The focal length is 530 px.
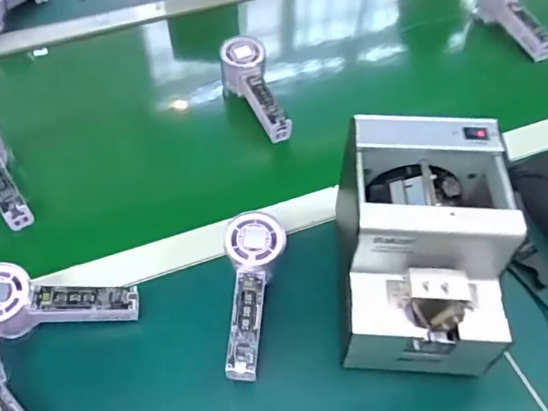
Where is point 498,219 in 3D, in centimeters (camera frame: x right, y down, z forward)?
(16.7, 1.1, 40.5)

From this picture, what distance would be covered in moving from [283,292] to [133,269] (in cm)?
16.0

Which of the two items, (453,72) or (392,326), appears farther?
(453,72)

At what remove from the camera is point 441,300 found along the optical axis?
0.42m

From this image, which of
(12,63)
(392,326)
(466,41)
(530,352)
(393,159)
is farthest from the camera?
(466,41)

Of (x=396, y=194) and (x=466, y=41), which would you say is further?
(x=466, y=41)

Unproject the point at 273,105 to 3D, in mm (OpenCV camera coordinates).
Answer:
(-1, -123, 660)

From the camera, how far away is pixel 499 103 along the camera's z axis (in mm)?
1710

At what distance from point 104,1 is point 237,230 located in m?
0.56

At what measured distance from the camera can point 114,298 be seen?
1.600ft

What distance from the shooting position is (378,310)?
43.6 cm

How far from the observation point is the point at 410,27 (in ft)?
5.55

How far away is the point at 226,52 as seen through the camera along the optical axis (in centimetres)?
69.1

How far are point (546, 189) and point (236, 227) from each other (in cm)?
33.4

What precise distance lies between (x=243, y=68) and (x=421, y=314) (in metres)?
0.40

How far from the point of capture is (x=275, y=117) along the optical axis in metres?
0.65

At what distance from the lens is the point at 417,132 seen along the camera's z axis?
46.3 centimetres

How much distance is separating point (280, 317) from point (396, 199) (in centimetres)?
19.8

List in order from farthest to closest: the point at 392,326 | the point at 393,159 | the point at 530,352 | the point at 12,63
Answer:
the point at 12,63
the point at 530,352
the point at 393,159
the point at 392,326

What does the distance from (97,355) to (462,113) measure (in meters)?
1.56

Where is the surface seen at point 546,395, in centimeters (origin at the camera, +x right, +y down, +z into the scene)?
(25.9, 18.1, 52.0)

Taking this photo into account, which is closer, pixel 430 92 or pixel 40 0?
pixel 40 0

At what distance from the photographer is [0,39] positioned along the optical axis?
835 millimetres
